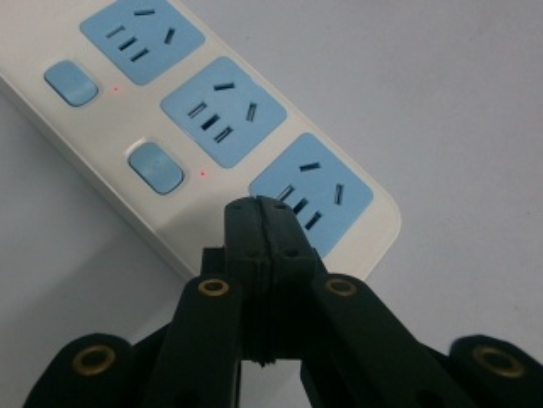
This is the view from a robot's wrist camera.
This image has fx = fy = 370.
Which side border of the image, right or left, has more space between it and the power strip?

right

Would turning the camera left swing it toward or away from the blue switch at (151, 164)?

toward

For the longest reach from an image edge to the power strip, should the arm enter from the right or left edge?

right

